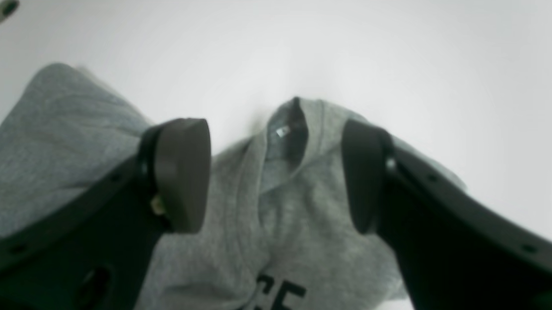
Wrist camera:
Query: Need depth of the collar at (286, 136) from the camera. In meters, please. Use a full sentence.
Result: In this image, the depth of the collar at (286, 136) is roughly 0.264 meters.
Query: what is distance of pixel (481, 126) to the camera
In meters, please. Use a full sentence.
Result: Pixel (481, 126) lies at roughly 0.274 meters from the camera.
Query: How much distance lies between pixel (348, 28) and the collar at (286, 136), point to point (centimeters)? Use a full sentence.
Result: The segment joining pixel (348, 28) and the collar at (286, 136) has a length of 19.4 centimeters.
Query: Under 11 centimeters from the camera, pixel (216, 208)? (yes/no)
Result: no
